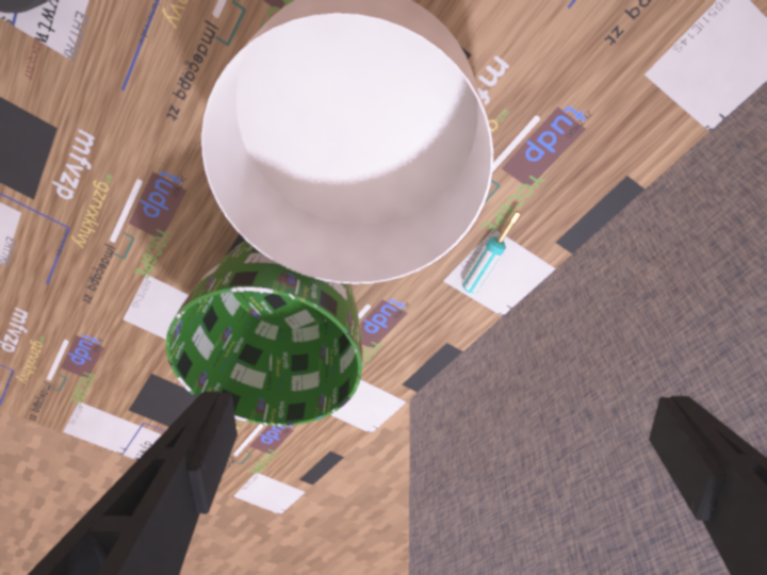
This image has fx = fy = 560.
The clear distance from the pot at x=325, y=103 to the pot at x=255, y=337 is 0.6 cm.
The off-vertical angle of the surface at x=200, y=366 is 6 degrees.
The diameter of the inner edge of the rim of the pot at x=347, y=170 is 20.6 cm.
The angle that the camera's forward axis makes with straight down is 38 degrees.
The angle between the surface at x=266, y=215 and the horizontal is 89 degrees.
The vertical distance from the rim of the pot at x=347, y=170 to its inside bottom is 8.8 cm.
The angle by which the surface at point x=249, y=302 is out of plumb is 90 degrees.
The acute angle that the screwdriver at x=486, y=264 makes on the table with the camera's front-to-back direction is 19 degrees.
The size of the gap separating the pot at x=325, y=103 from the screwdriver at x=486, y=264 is 6.3 cm.
